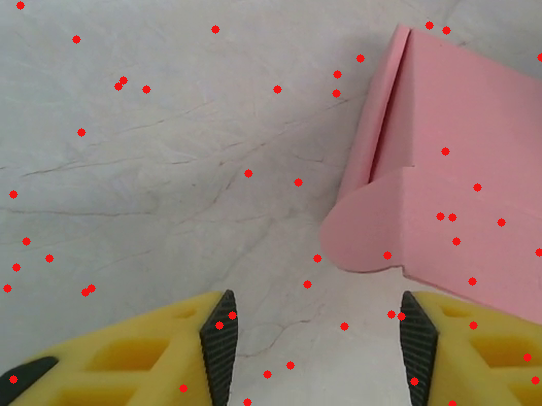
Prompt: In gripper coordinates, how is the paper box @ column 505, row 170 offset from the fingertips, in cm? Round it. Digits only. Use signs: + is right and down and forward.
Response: 7, 0, 6

